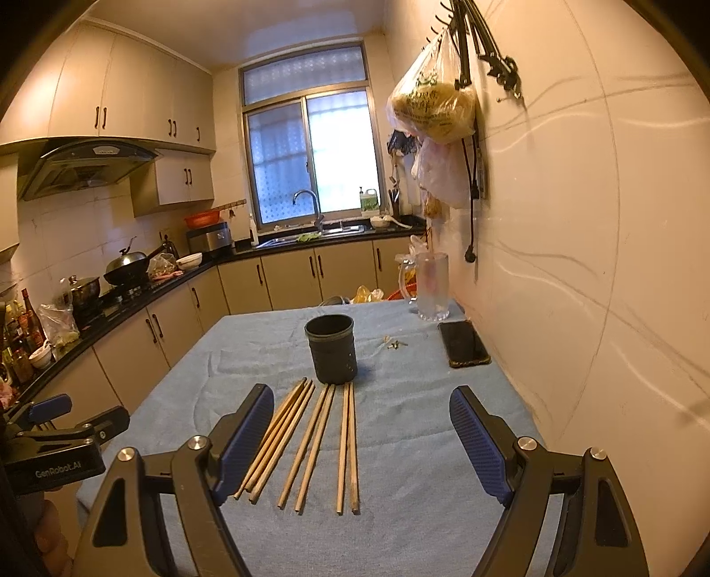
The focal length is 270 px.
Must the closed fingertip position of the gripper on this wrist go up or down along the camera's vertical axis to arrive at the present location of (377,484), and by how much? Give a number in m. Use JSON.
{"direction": "down", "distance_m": 0.160}

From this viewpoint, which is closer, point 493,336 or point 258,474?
point 258,474

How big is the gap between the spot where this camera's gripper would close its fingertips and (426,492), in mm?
215

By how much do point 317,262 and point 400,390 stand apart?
1.377 m

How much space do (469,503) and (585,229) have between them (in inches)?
15.83

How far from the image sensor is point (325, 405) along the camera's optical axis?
405 mm

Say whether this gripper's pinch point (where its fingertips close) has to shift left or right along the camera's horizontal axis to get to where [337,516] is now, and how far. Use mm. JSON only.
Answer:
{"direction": "left", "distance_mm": 25}

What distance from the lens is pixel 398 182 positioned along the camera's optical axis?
180.1 cm

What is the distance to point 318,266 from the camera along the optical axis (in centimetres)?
169.7

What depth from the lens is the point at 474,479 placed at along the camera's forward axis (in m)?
0.253

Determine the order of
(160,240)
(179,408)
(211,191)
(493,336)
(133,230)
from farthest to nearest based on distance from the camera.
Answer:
1. (211,191)
2. (160,240)
3. (133,230)
4. (493,336)
5. (179,408)

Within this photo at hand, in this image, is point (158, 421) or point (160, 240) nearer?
point (158, 421)

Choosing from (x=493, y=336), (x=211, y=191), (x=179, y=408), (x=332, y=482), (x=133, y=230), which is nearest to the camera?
(x=332, y=482)

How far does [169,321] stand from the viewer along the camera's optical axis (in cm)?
119.9

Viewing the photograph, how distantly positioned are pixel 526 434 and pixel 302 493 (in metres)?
0.295

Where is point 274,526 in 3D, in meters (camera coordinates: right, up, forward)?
(-0.092, -0.230, 0.218)

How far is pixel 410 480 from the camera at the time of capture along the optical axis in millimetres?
269

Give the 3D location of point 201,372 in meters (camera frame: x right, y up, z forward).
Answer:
(-0.346, -0.129, 0.516)

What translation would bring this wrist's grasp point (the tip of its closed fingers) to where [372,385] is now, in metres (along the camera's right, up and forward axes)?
(0.019, -0.084, 0.315)

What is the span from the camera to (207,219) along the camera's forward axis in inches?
73.52

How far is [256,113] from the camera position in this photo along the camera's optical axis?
1.827 metres

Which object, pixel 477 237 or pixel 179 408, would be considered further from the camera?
pixel 477 237

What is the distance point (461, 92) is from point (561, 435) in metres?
0.807

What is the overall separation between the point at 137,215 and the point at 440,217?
198.1cm

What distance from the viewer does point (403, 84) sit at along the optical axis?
54.8 cm

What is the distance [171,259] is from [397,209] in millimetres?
1654

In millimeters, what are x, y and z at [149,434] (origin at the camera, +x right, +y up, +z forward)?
(-367, -210, 335)
